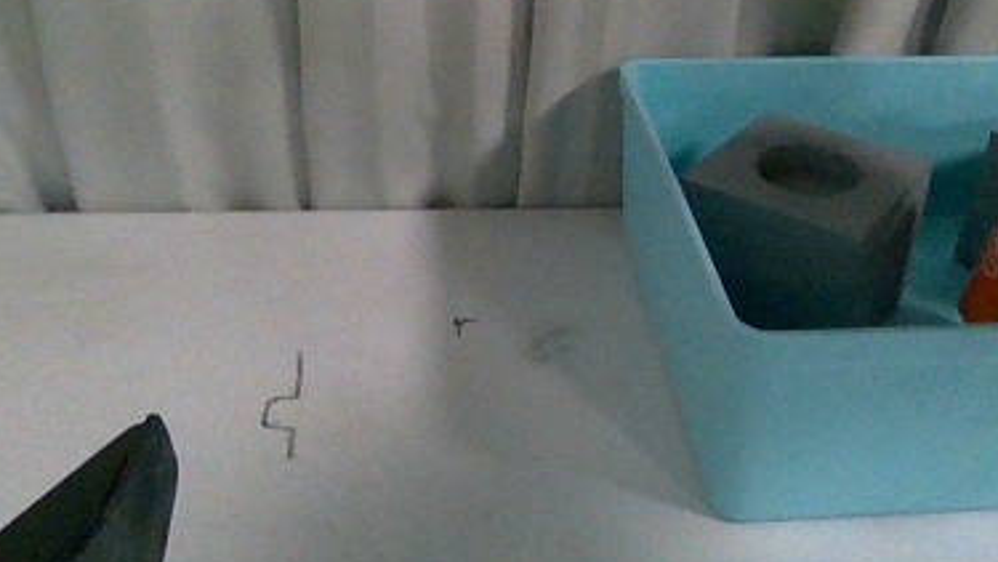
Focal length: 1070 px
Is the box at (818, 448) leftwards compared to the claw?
no

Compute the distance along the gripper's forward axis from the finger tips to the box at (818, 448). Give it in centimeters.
22.6 centimeters

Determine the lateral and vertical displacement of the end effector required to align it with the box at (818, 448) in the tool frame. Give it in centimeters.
11.6 centimeters right, 21.0 centimeters down

